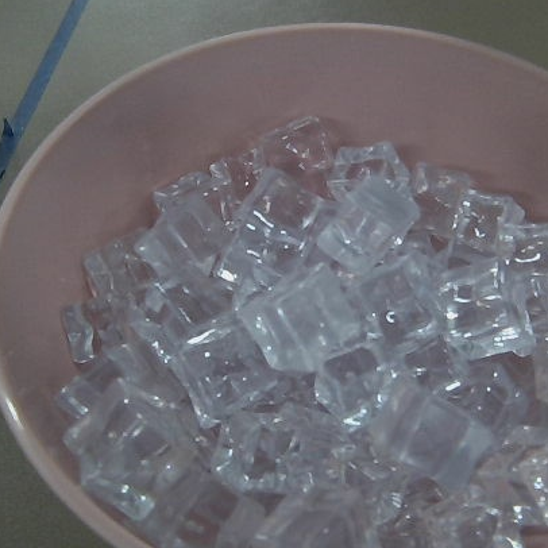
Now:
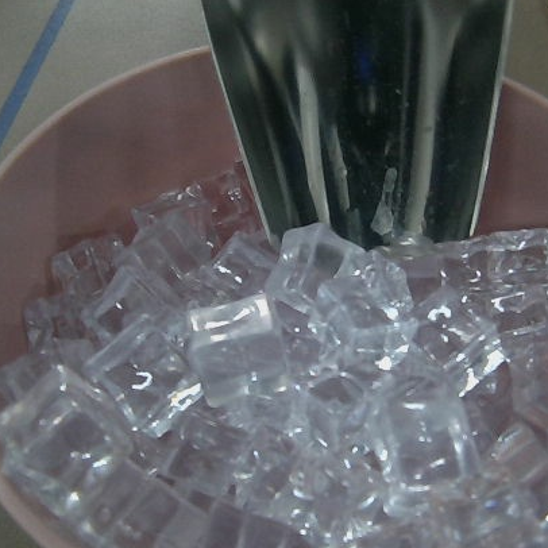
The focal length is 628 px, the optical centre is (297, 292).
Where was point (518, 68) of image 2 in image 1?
[544, 56]
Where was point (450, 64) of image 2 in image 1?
moved
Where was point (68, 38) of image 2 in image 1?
[89, 23]
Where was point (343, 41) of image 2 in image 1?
moved
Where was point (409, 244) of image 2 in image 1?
moved
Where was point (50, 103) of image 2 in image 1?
[72, 89]
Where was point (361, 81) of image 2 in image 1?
moved
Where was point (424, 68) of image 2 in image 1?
moved
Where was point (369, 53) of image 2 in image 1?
moved
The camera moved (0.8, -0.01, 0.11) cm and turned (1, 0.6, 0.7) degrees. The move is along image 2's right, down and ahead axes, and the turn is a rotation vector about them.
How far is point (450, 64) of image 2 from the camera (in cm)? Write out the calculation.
In image 1: it moved, so can't triangulate
Depth by eye ≈ 18.1 cm
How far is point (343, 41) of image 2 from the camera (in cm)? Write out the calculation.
In image 1: it moved, so can't triangulate
Depth by eye ≈ 17.7 cm
